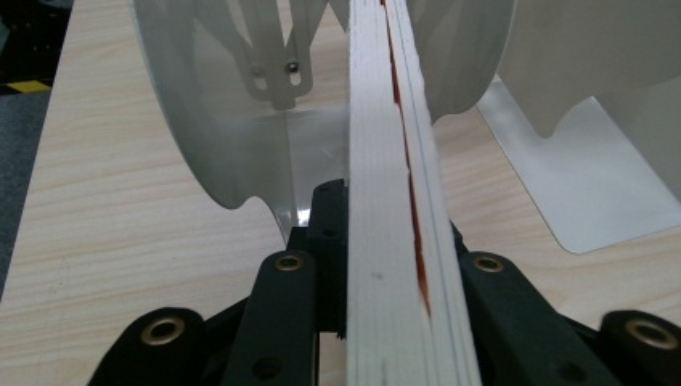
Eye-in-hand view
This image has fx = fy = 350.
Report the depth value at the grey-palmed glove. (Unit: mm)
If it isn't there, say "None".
None

Where in the image do you see the book, and how far from the camera (in mm)? If it isn't there, say "None".
(394, 200), 77 millimeters

